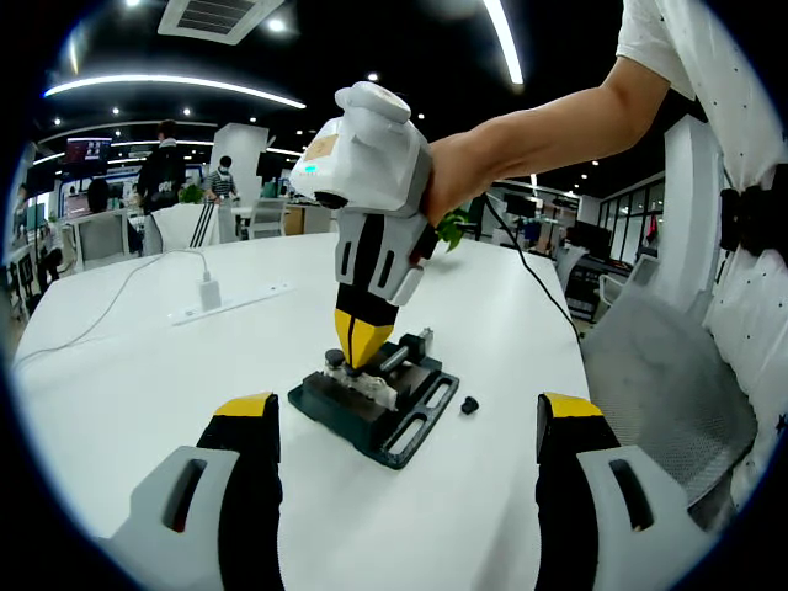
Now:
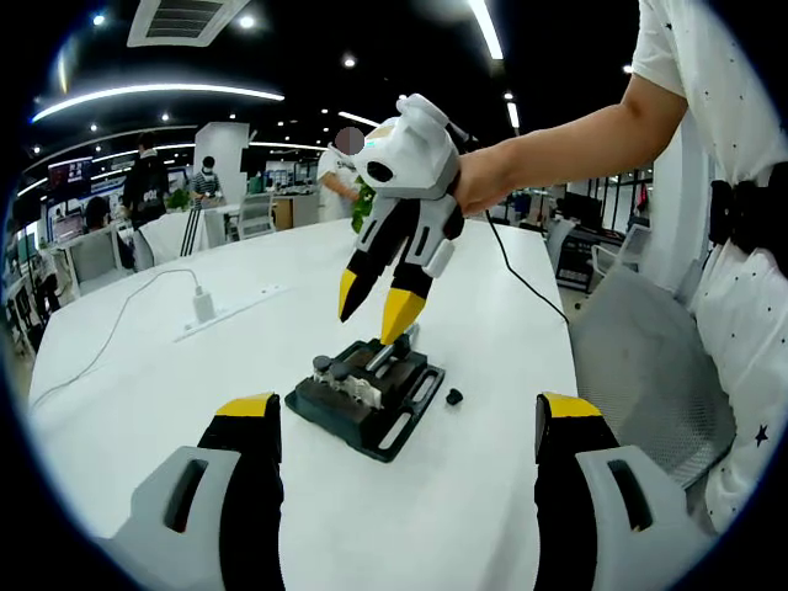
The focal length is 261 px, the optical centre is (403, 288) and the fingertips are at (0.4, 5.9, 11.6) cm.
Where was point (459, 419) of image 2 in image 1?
[474, 427]
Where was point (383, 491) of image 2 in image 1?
[390, 495]
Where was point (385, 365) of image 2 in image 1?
[399, 367]
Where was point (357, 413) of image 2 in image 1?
[369, 412]
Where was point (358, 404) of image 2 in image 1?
[371, 403]
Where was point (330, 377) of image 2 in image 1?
[342, 372]
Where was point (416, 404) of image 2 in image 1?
[430, 410]
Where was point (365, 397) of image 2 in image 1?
[377, 396]
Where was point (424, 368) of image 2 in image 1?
[438, 375]
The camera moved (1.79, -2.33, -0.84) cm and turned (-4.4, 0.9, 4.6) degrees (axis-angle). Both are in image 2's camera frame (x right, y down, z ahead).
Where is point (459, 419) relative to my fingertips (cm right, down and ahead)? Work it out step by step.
In image 1: (474, 427)
Lens distortion: too large to triangulate
Depth by eye ≈ 25.3 cm
Right of the camera ≈ 6.1 cm
Down from the camera ≈ 14.2 cm
From the fingertips = (right, down, depth) - fingertips = (6.1, 14.2, 25.3) - (0.4, 5.9, 11.6) = (5.7, 8.3, 13.7) cm
If I closed now, would that point be between the fingertips? no
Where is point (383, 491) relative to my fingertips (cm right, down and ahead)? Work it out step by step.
In image 1: (390, 495)
Lens distortion: too large to triangulate
Depth by eye ≈ 16.9 cm
Right of the camera ≈ -1.7 cm
Down from the camera ≈ 17.1 cm
From the fingertips = (right, down, depth) - fingertips = (-1.7, 17.1, 16.9) - (0.4, 5.9, 11.6) = (-2.1, 11.2, 5.3) cm
If I closed now, would that point be between the fingertips? no
